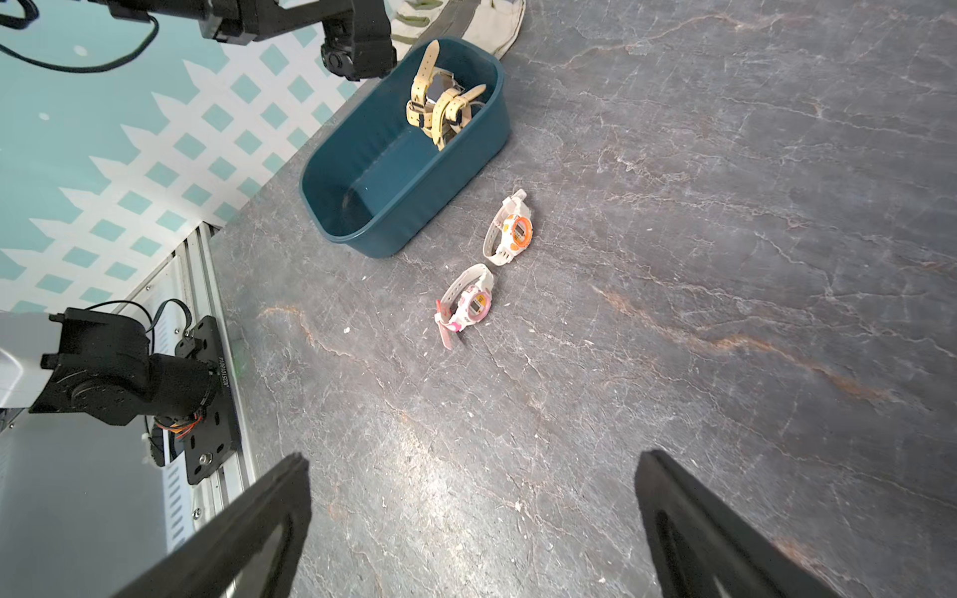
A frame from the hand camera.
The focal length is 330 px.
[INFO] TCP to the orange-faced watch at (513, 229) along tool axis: 23.0 centimetres
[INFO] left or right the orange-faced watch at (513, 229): right
